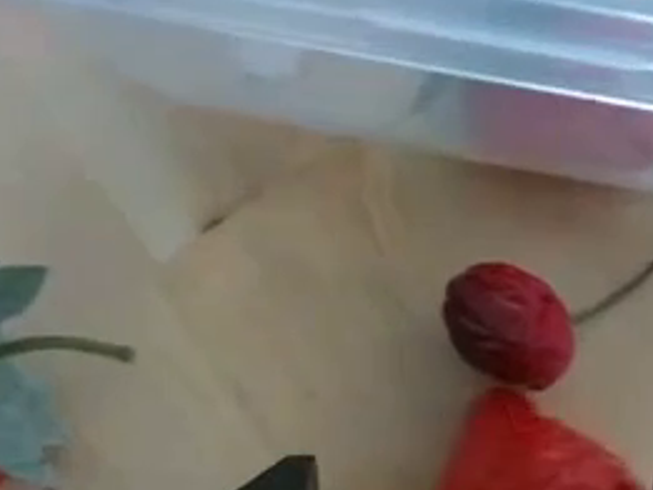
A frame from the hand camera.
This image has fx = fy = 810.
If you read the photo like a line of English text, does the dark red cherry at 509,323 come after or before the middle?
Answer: after
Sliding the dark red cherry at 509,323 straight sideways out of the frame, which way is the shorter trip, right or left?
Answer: right
